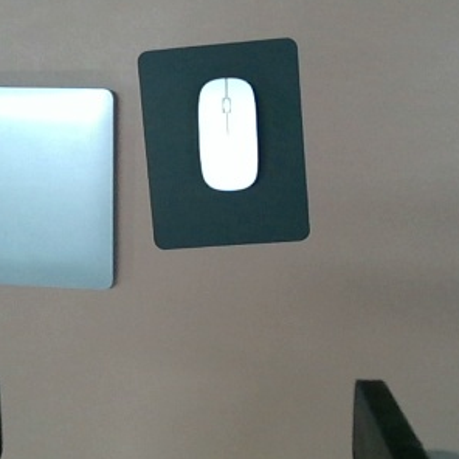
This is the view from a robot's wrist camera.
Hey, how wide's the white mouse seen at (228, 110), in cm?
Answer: I'd say 5.8 cm.
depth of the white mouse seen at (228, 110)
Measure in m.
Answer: Estimated at 0.609 m.
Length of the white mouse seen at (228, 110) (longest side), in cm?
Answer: 11.3 cm or so.
